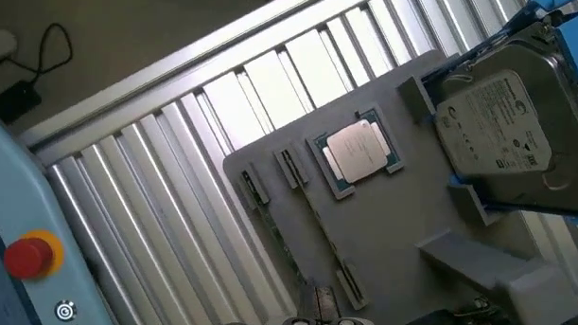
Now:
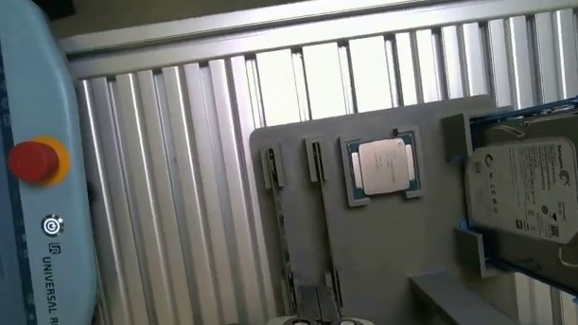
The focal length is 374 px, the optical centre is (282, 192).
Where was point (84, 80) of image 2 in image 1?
[54, 165]
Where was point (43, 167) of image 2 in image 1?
[38, 259]
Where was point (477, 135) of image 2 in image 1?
[434, 91]
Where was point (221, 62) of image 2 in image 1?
[173, 105]
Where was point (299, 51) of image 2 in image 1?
[242, 70]
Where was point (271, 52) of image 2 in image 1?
[217, 80]
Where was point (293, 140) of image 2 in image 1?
[264, 155]
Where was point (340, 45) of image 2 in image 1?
[278, 52]
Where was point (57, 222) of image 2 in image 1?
[68, 306]
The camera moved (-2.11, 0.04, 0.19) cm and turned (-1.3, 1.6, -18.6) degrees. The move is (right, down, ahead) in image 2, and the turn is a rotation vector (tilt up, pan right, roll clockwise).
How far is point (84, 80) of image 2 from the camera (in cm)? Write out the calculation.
In image 1: (54, 165)
Lens distortion: small
Without the rotation = (54, 165) rotated by (1.3, -1.6, 18.6) degrees = (61, 81)
Shift in x = 61 - 84 = -23 px
Pixels from centre = 61 - 282 = -221 px
Depth = (focal length × move right - pixels from centre × move ahead) / shift = (374 × (-2.11) - (-221) × 0.19) / (-23) = (-789.14 - (-41.99)) / (-23) = -747.15 / (-23) = 32.5 cm
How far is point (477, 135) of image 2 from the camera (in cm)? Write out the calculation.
In image 1: (434, 91)
Lens distortion: small
Without the rotation = (434, 91) rotated by (1.3, -1.6, 18.6) degrees = (448, 135)
Shift in x = 448 - 477 = -29 px
Pixels from centre = 448 - 282 = 166 px
Depth = (focal length × move right - pixels from centre × move ahead) / shift = (374 × (-2.11) - 166 × 0.19) / (-29) = (-789.14 - 31.54) / (-29) = -820.68 / (-29) = 28.3 cm
